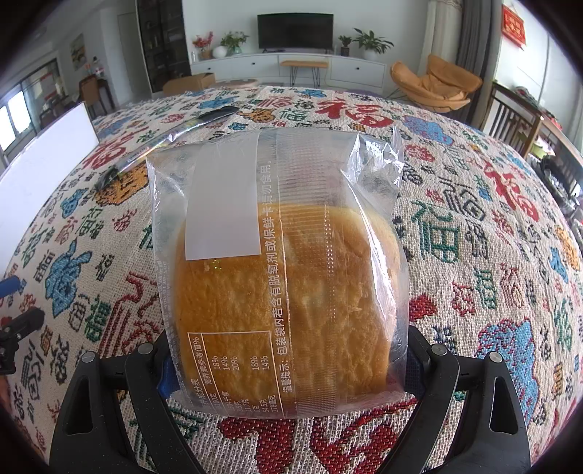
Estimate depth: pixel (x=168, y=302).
67 millimeters or so.
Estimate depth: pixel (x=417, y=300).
116 millimeters or so.
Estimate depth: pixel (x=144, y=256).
137 millimeters or so.
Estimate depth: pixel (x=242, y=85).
1974 millimeters or so.
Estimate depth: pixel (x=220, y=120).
273 millimeters or so.
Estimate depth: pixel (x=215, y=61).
2006 millimeters or so.
